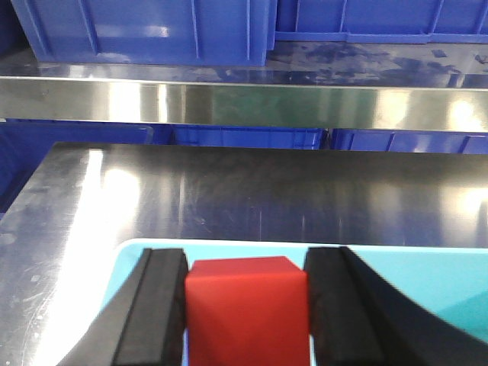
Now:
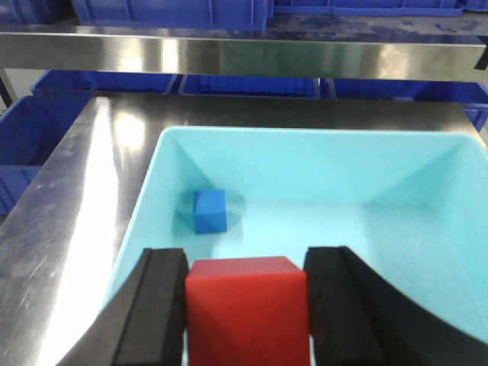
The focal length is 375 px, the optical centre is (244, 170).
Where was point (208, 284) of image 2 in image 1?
moved
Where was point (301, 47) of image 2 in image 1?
[310, 93]
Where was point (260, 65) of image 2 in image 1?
[258, 113]
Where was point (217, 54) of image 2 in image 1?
[205, 101]
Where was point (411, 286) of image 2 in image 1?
out of view
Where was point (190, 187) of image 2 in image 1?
hidden
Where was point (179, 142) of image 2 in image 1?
hidden
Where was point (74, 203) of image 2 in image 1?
[8, 323]
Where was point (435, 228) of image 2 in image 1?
out of view
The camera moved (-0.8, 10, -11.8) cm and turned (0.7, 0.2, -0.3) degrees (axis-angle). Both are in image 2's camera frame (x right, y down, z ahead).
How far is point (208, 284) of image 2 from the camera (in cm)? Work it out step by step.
In image 1: it moved, so can't triangulate
Estimated depth ≈ 9.8 cm
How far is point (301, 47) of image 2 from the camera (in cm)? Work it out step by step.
In image 1: (310, 93)
Lens distortion: small
Corrected for the turn = (310, 93) rotated by (-0.7, -0.2, 0.3) degrees = (309, 98)
Shift in y = 98 - 47 = 51 px
Pixels from centre = 98 - 170 = -72 px
Depth = (focal length × move down - pixels from centre × move ahead) / shift = (375 × 10 - (-72) × (-11.8)) / 51 = (3750 - 849.6) / 51 = 2900.4 / 51 = 56.9 cm
